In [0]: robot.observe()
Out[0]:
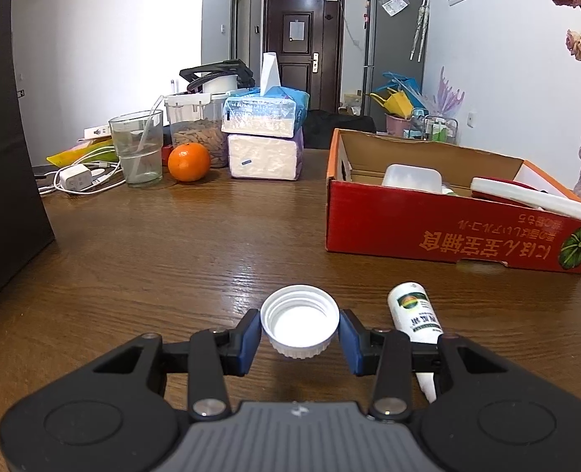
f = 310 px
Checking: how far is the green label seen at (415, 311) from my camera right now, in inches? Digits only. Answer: 7.1
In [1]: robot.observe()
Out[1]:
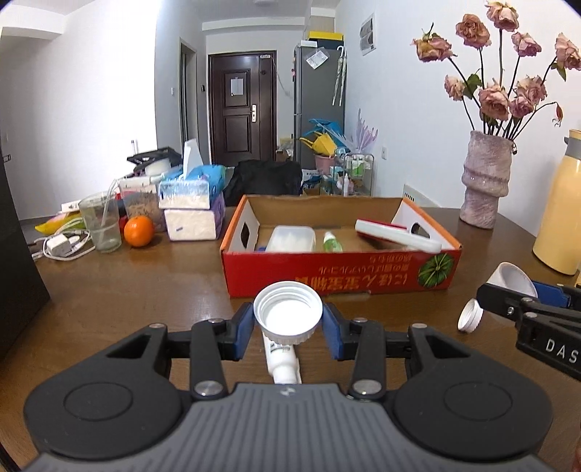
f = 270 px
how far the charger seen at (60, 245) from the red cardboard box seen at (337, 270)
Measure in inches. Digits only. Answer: 21.7
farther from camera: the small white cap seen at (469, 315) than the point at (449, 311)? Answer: No.
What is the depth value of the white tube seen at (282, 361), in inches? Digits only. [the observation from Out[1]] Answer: 9.1
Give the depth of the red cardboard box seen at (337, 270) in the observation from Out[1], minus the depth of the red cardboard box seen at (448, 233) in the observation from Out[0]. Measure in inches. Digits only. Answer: 3.1
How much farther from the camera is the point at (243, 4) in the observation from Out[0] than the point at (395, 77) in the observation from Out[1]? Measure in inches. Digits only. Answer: 65.8
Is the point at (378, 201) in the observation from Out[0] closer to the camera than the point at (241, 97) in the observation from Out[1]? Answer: Yes.
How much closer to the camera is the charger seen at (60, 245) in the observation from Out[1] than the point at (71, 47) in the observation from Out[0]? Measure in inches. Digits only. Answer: 69.7
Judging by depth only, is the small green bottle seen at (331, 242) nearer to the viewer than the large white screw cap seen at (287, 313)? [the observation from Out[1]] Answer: No.
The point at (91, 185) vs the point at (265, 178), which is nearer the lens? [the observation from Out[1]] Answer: point at (265, 178)
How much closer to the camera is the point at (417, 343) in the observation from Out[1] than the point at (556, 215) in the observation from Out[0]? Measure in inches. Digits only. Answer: 5.4
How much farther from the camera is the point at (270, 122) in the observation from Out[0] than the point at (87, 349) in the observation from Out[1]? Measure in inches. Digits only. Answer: 6.0
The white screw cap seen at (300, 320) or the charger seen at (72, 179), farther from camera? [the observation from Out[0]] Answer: charger
